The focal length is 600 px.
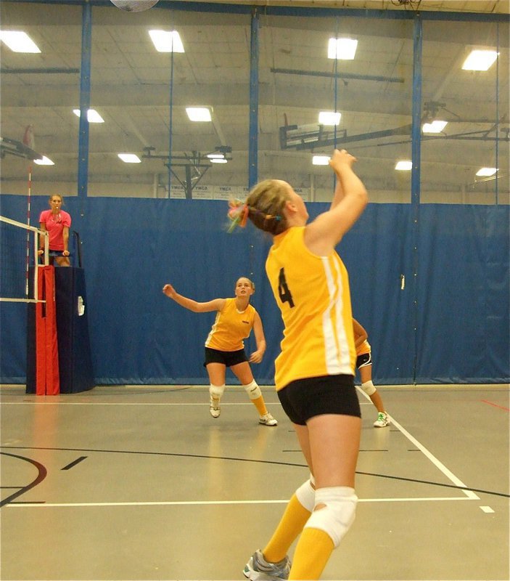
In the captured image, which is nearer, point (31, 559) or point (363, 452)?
point (31, 559)

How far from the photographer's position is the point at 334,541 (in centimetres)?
205

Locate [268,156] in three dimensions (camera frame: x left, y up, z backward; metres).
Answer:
(-0.24, 2.50, -11.16)

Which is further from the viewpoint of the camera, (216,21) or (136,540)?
(216,21)

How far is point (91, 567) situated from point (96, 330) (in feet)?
25.9

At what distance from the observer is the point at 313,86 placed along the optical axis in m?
11.3

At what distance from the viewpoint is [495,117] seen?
11281 millimetres

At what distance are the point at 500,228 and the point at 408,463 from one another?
277 inches

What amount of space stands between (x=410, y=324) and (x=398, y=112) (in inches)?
158

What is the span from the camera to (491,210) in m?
10.8

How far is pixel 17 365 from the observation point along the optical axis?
34.2ft

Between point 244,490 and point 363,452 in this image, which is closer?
point 244,490

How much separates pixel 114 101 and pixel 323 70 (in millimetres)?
3994

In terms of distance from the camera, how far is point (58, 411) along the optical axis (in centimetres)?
773

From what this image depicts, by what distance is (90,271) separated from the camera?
10.6 m

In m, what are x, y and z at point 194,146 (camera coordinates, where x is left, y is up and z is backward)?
(1.13, 2.67, -11.09)

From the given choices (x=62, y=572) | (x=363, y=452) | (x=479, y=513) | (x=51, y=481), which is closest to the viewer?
(x=62, y=572)

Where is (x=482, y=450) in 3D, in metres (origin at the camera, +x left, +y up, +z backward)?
(-2.12, -1.49, -5.56)

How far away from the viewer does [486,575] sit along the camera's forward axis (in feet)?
9.43

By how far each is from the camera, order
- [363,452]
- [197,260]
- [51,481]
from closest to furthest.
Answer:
[51,481]
[363,452]
[197,260]

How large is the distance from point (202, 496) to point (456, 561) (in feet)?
5.89

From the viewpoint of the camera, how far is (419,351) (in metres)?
10.7

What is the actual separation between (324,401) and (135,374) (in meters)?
8.89
